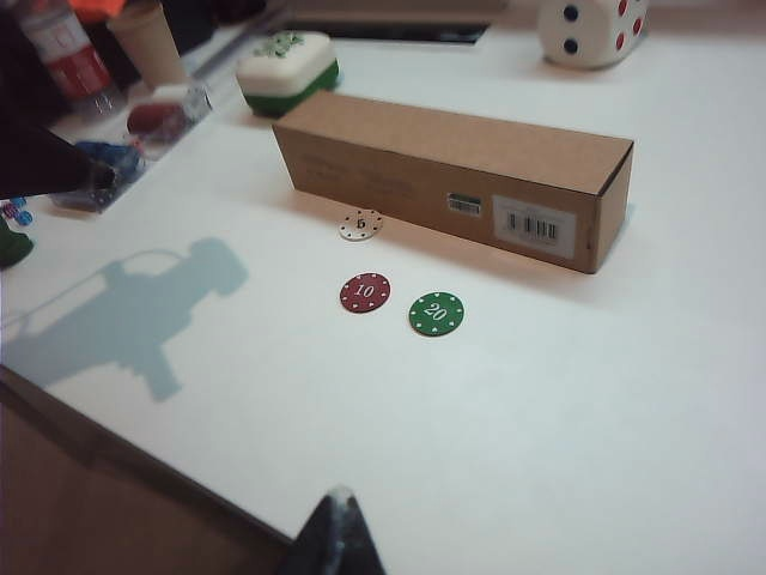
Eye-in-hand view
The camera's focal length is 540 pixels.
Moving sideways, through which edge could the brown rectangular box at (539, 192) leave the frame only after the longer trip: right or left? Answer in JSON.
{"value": "left"}
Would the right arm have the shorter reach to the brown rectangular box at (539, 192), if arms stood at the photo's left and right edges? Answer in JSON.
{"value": "yes"}
